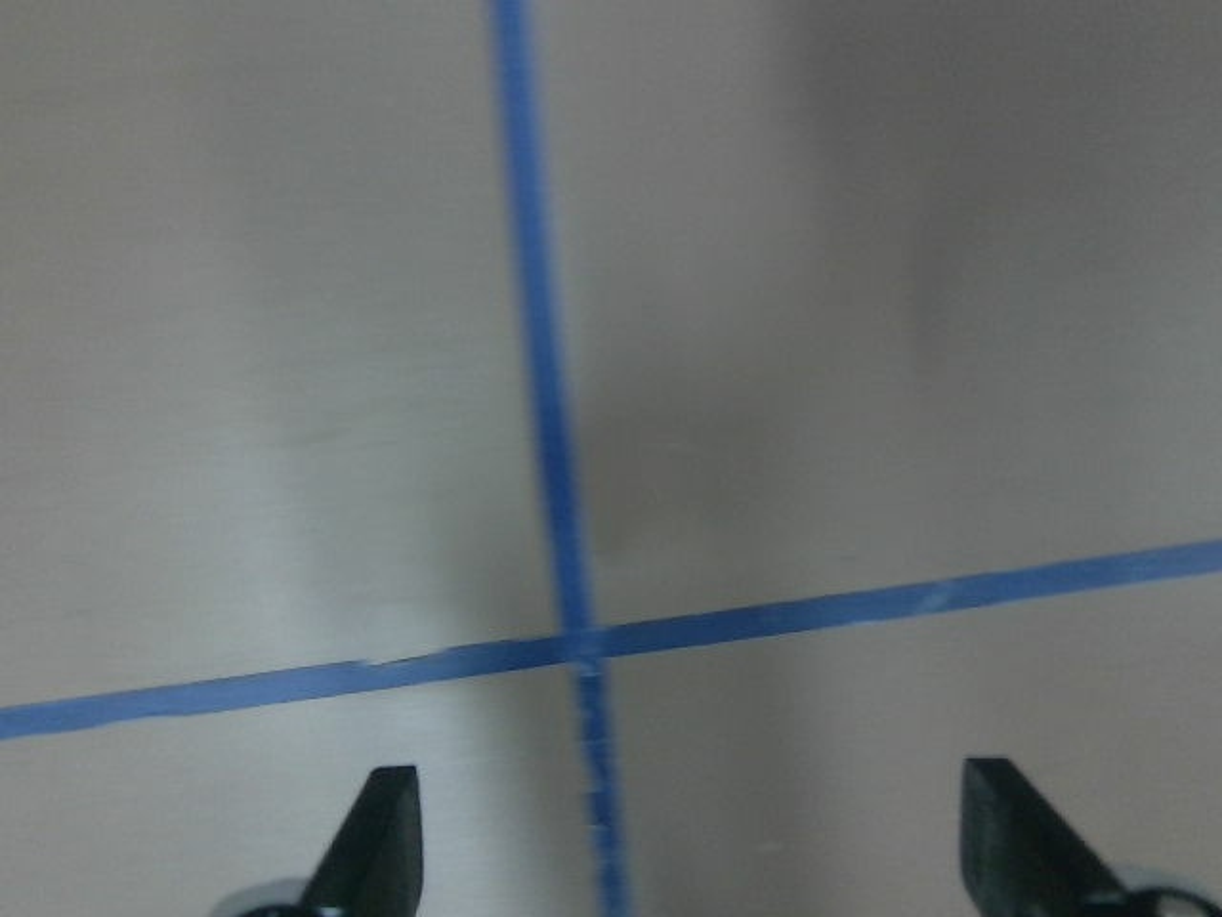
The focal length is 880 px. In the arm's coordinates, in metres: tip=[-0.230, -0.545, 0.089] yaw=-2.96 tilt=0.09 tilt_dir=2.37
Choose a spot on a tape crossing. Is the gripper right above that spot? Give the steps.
Tape crossing: at (577, 644)
Going straight down, the gripper lands at: (641, 601)
Gap right in the image ≈ -0.019 m
Gap up in the image ≈ -0.013 m
Image right, in the arm's axes = (cos(yaw), sin(yaw)) = (cos(-2.96), sin(-2.96)) = (-0.984, -0.181)
Image up, in the arm's axes = (-sin(yaw), cos(yaw)) = (0.181, -0.984)
Move = gap right * image right + gap up * image up = -0.019 * (-0.984, -0.181) + (-0.013) * (0.181, -0.984) = (0.016, 0.016) m
Target = tip + move = (-0.230, -0.545) + (0.016, 0.016) = (-0.214, -0.529) m
Length of the move = sqrt(0.016^2 + 0.016^2) = 0.023 m
Lined up (within 0.02 m)? 0.023 >= 0.02, so no
